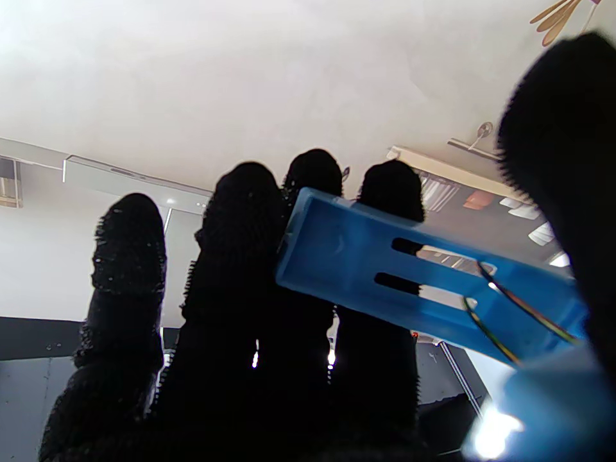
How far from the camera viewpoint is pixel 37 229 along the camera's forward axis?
24.37 inches

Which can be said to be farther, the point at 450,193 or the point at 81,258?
the point at 450,193

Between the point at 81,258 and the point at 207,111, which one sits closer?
the point at 207,111

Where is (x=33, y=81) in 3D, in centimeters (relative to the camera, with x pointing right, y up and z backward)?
(-38.9, 21.3, -45.8)

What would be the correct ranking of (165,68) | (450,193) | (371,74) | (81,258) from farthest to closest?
(450,193)
(81,258)
(371,74)
(165,68)

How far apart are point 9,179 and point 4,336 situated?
80.44 inches

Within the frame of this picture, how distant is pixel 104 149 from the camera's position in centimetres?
55.2

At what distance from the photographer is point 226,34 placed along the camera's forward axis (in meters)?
0.487

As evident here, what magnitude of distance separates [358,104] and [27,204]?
23.99 inches

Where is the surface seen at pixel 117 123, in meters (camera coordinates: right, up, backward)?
(-0.302, 0.171, -0.529)

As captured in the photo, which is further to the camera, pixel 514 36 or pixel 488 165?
pixel 488 165

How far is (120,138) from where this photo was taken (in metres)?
0.547

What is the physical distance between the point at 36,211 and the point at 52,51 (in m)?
0.295

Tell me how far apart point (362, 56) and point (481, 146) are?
1.101 ft

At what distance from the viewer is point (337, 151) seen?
66.4 centimetres

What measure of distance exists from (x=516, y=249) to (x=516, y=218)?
147 millimetres

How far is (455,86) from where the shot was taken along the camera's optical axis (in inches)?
24.82

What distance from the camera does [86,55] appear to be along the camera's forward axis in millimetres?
456

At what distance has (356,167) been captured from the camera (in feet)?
2.302

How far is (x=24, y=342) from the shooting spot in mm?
1947

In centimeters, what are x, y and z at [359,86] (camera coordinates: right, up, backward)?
(8.4, 23.8, -58.9)

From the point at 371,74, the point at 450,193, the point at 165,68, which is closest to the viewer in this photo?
the point at 165,68

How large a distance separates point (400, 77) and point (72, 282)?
79.2cm
